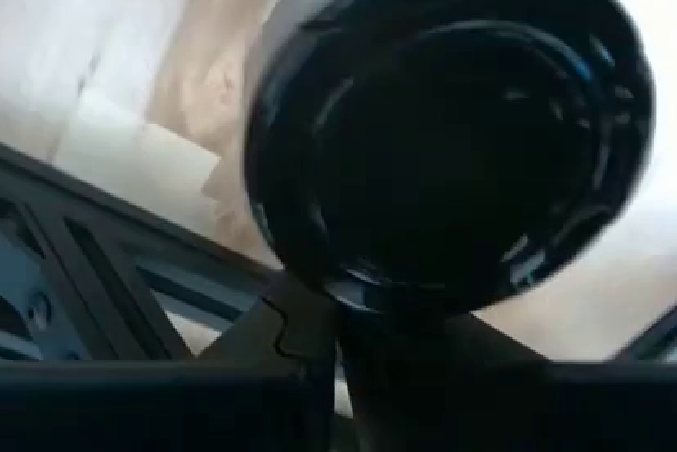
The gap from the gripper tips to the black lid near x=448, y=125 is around 5 cm.
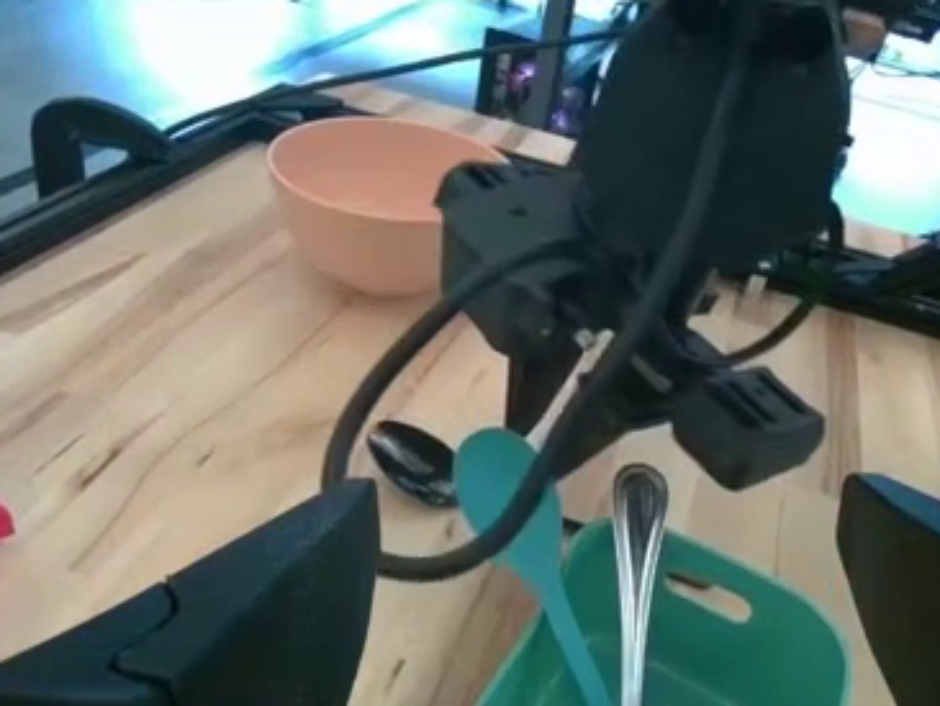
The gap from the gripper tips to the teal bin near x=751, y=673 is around 22 cm.
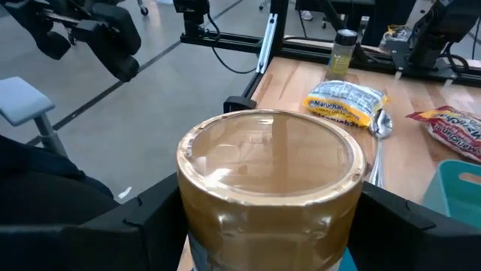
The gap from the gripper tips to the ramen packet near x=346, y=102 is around 38 cm.
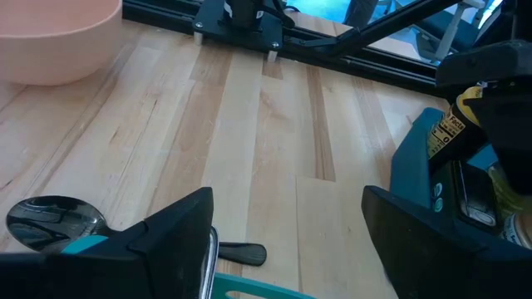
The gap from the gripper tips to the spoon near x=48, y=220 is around 16 cm.
